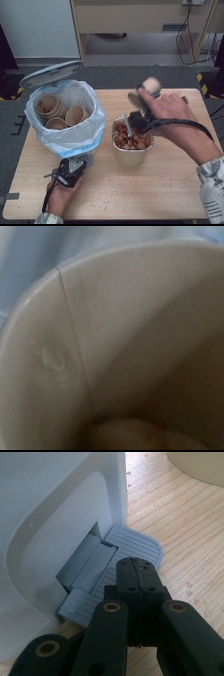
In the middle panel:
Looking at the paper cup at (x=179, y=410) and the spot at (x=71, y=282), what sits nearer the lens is the spot at (x=71, y=282).
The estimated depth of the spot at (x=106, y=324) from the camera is 109 mm.
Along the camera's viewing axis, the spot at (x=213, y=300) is 103 mm out.
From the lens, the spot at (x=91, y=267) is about 92 mm away.
